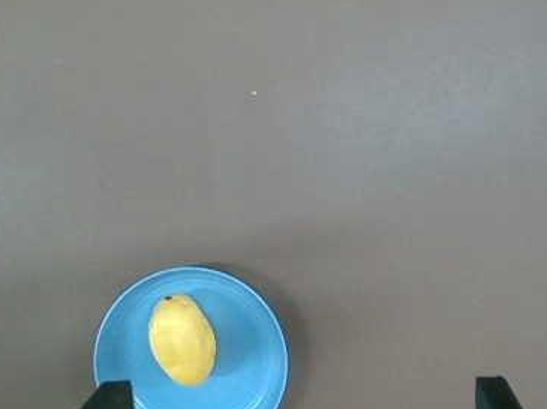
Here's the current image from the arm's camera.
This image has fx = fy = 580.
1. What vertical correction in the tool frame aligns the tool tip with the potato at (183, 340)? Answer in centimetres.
Down 14.4 centimetres
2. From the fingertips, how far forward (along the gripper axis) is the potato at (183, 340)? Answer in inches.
Around 15.2 inches
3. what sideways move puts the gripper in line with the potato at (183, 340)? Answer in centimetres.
Left 14.1 centimetres
